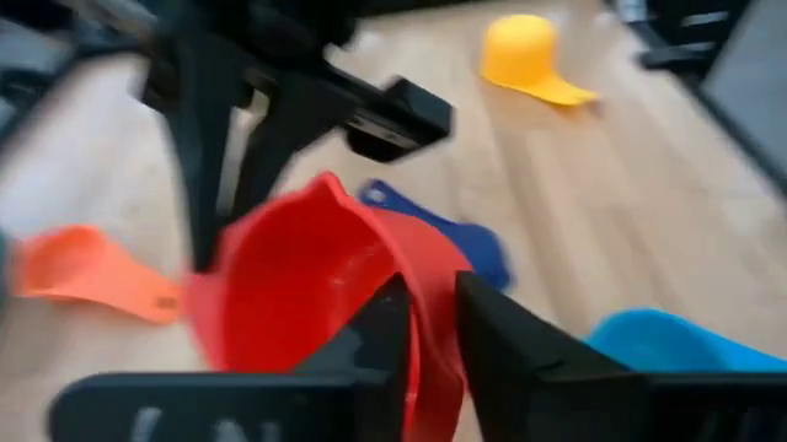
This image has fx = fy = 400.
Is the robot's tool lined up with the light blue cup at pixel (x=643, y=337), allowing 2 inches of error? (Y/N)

N.

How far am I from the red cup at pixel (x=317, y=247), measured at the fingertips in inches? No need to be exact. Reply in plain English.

2 inches from the fingertips.

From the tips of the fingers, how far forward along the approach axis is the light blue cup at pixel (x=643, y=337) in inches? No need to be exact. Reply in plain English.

Approximately 3 inches.

